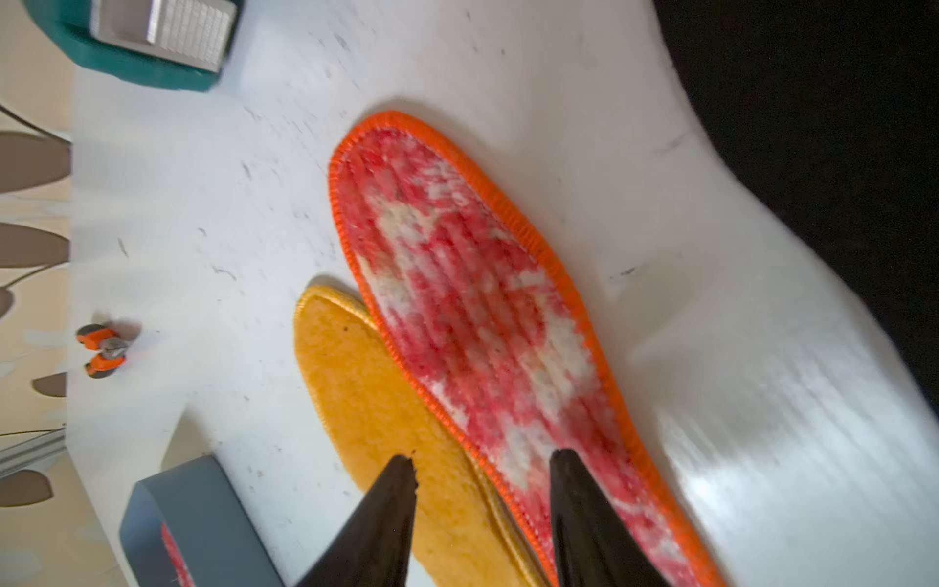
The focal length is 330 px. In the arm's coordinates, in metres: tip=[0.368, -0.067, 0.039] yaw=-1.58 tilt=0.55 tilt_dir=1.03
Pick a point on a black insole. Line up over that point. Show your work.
Black insole: pixel (810, 82)
Where the gripper would land: (509, 430)
Error right in the picture ≈ 0.063 m
Error up in the picture ≈ 0.094 m
Picture right, in the arm's axes = (cos(yaw), sin(yaw)) = (cos(-1.58), sin(-1.58)) = (-0.009, -1.000)
Picture up, in the arm's axes = (-sin(yaw), cos(yaw)) = (1.000, -0.009)
Move = error right × picture right + error up × picture up = 0.063 × (-0.009, -1.000) + 0.094 × (1.000, -0.009) = (0.093, -0.064) m
New position = tip + move = (0.368, -0.067) + (0.093, -0.064) = (0.461, -0.131) m
Distance to move = √(0.093² + (-0.064)²) = 0.113 m
Already lined up (within 0.02 m)? 0.113 ≥ 0.02, so no
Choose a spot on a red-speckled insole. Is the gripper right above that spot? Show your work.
Red-speckled insole: pixel (484, 337)
Where the gripper would land: (509, 430)
Error right in the picture ≈ -0.009 m
Error up in the picture ≈ 0.031 m
Picture right, in the arm's axes = (cos(yaw), sin(yaw)) = (cos(-1.58), sin(-1.58)) = (-0.009, -1.000)
Picture up, in the arm's axes = (-sin(yaw), cos(yaw)) = (1.000, -0.009)
Move = error right × picture right + error up × picture up = -0.009 × (-0.009, -1.000) + 0.031 × (1.000, -0.009) = (0.031, 0.009) m
New position = tip + move = (0.368, -0.067) + (0.031, 0.009) = (0.399, -0.058) m
Distance to move = √(0.031² + 0.009²) = 0.032 m
Lined up (within 0.02 m)? 0.032 ≥ 0.02, so no
